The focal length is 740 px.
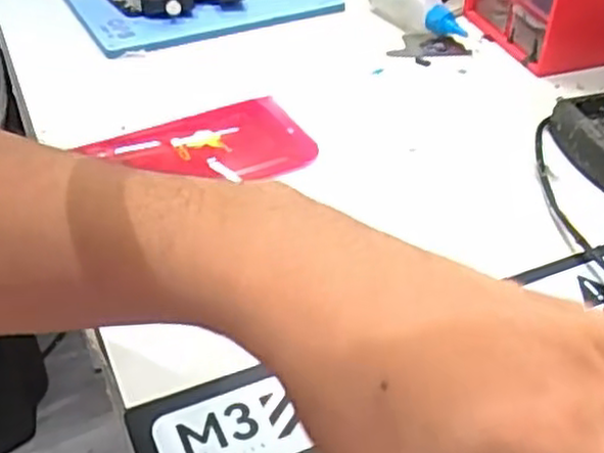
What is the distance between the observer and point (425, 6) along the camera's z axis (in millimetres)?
623

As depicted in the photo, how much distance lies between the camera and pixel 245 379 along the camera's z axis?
355mm

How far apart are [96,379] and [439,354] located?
4.023 feet

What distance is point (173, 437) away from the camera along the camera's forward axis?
0.332 m

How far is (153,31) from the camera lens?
24.68 inches

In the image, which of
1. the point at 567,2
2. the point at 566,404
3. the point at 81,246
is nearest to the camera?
the point at 566,404

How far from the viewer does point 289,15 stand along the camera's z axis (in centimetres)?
65.6

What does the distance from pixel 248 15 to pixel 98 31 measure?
127 mm

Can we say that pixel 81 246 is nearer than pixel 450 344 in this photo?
No

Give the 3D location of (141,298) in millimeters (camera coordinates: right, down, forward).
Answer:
(-52, 23, 244)

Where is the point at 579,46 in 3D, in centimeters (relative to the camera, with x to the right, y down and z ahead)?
(23.0, -14.9, 60.0)

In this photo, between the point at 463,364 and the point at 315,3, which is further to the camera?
the point at 315,3

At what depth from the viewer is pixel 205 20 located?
0.628 m

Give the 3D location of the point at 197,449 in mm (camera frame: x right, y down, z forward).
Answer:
(-46, 98, 326)

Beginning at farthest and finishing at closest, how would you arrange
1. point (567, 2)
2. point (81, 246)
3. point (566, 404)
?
point (567, 2) > point (81, 246) > point (566, 404)

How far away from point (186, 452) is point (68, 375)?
107.8cm

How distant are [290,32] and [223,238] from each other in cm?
47.5

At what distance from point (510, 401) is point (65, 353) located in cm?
126.4

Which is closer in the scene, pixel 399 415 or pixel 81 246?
pixel 399 415

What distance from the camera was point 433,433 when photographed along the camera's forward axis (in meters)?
0.196

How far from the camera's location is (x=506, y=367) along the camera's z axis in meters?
0.200

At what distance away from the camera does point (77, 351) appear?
4.449ft

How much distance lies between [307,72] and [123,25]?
6.89 inches
